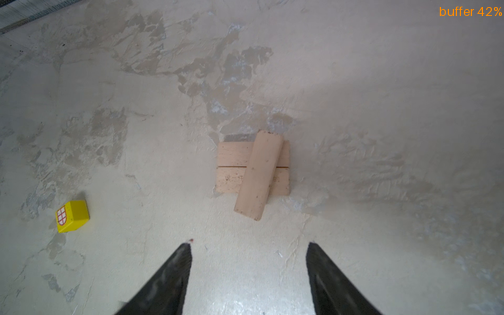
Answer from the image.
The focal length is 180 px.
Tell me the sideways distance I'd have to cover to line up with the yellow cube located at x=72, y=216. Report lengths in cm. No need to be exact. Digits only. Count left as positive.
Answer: 22
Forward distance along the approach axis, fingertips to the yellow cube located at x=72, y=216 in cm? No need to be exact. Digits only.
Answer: 11
